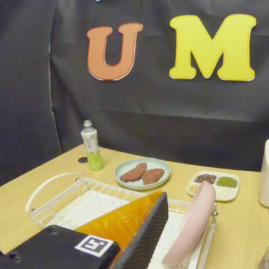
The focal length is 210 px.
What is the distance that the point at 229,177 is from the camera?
65.9 cm

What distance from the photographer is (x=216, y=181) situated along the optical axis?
25.65 inches

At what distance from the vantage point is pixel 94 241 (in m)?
0.082

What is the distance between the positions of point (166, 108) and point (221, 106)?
9.36 inches

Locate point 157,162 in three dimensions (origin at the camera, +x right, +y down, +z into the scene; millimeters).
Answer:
(89, 126, 830)

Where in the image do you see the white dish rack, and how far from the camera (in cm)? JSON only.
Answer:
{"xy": [72, 201], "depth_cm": 61.3}

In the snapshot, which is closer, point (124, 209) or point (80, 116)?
point (124, 209)

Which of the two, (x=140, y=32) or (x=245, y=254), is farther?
(x=140, y=32)

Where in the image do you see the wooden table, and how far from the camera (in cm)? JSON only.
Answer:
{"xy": [241, 237], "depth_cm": 39.4}

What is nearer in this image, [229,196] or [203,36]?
[229,196]

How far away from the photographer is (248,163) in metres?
0.793

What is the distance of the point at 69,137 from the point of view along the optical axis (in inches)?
47.96

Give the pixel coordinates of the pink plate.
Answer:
[191,225]

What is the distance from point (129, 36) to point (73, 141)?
2.397 feet

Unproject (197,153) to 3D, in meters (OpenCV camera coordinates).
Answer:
(0.273, 0.097, 0.891)

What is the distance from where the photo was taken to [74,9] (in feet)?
3.088

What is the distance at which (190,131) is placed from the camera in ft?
2.855

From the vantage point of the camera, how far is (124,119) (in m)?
1.010

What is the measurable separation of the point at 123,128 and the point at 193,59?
0.493 meters

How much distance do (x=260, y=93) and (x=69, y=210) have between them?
828 mm
